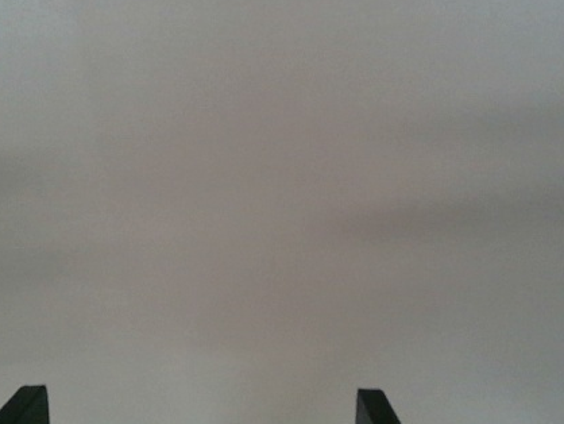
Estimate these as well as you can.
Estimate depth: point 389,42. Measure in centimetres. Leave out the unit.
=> 49.6
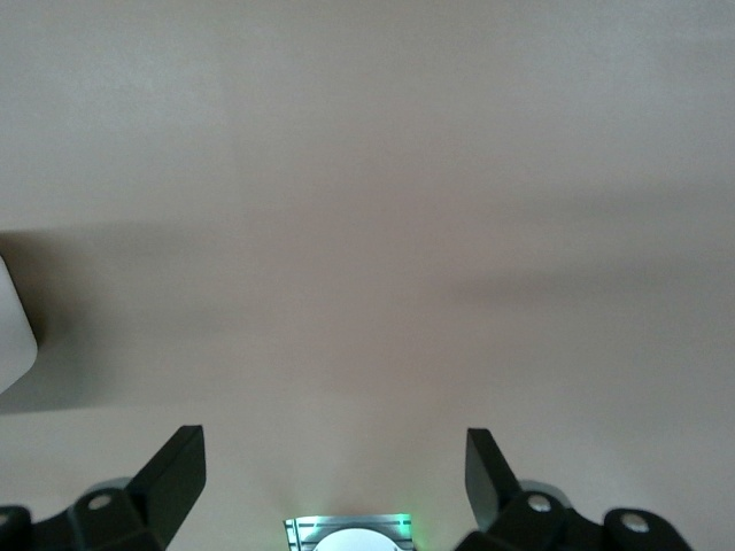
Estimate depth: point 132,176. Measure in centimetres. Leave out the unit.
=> 51.3
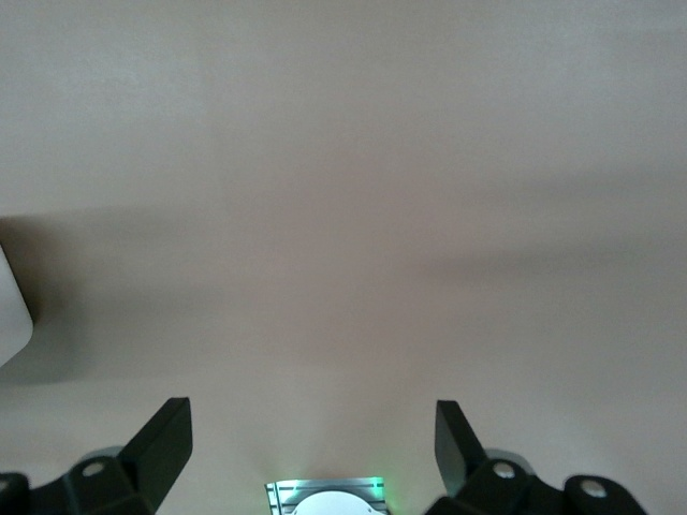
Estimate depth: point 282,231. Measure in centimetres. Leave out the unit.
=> 53.8
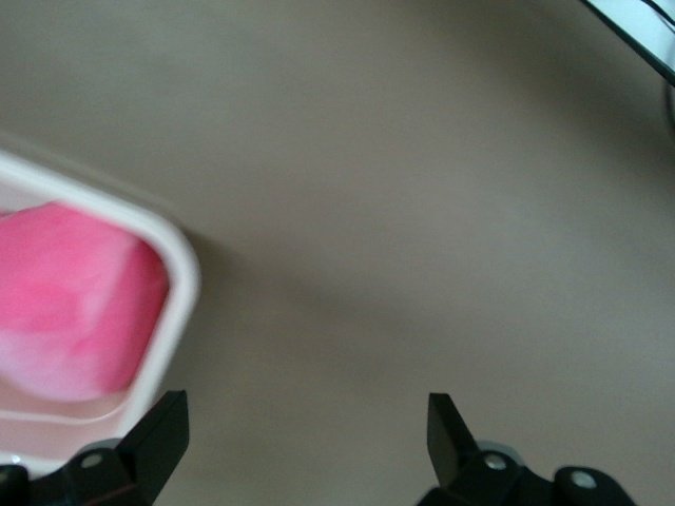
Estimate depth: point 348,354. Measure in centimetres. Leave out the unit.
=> 53.7
